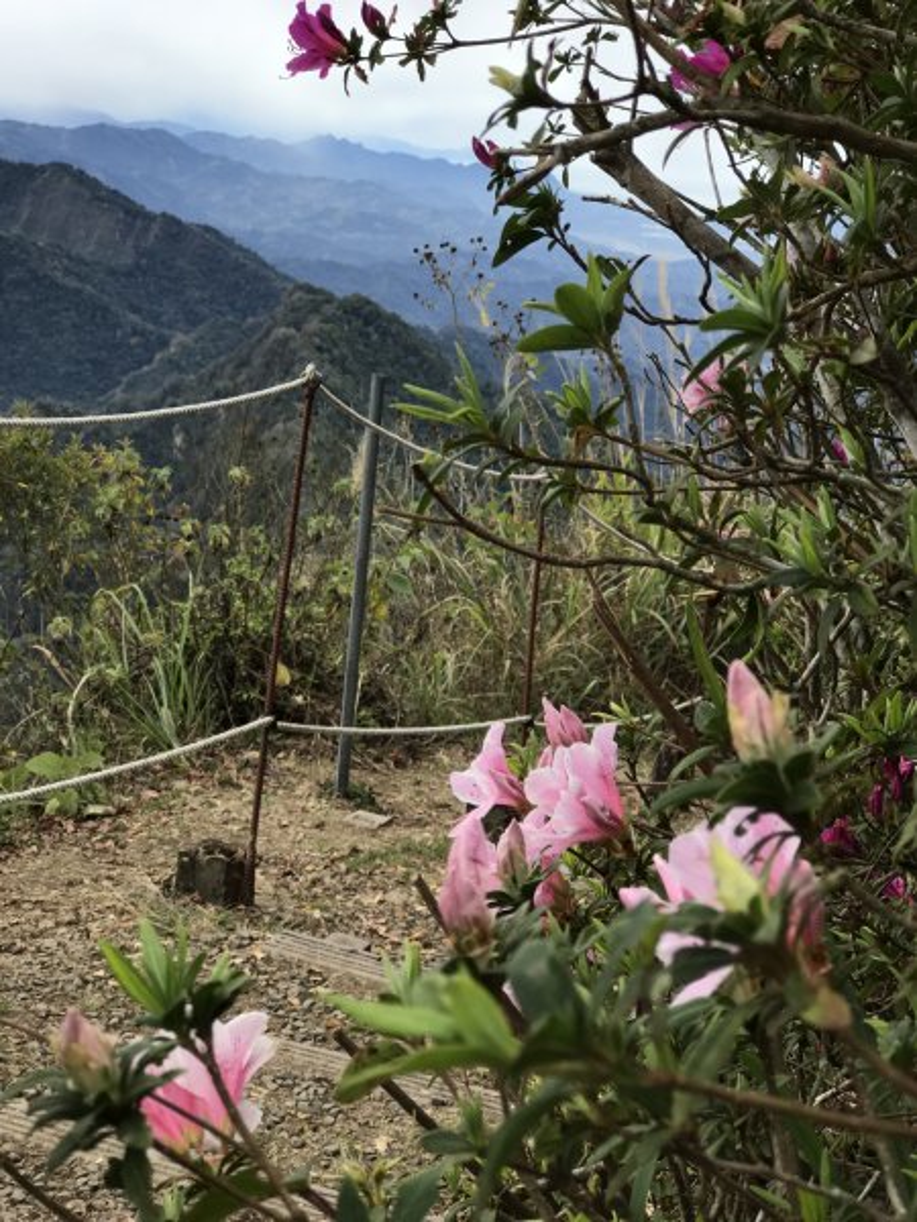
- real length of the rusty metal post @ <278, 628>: 1.11 m
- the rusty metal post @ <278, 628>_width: 0.02 m
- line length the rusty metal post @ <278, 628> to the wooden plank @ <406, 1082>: 1.17 m
